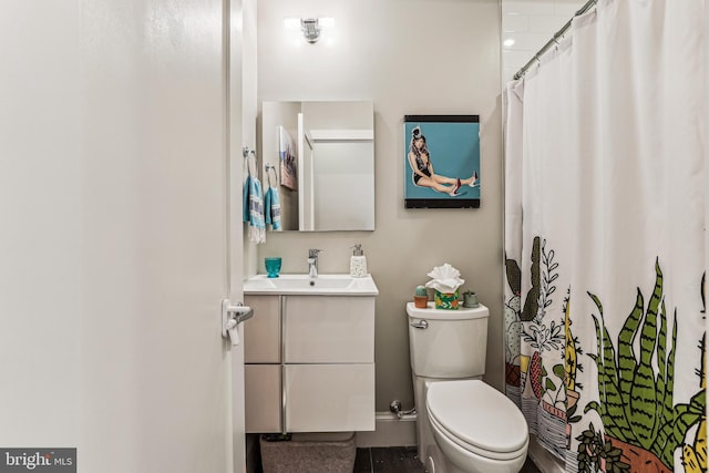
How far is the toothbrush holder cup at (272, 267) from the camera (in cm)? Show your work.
Endpoints: (272, 256), (272, 278)
Physical size ≈ 11.4 cm
Apparent size = 278 − 256 = 22 px
Focal length ≈ 390 px
Distance = focal length × physical size ÷ apparent size = 390 × 11.4 ÷ 22 = 202.1 cm
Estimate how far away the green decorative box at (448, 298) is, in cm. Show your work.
Endpoints: (434, 300), (459, 300)
Physical size ≈ 12.1 cm
Apparent size = 459 − 434 = 25 px
Distance = focal length × physical size ÷ apparent size = 390 × 12.1 ÷ 25 = 188.8 cm
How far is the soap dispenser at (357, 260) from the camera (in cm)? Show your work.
Endpoints: (358, 243), (358, 277)
Physical size ≈ 18.1 cm
Apparent size = 277 − 243 = 34 px
Distance = focal length × physical size ÷ apparent size = 390 × 18.1 ÷ 34 = 207.6 cm
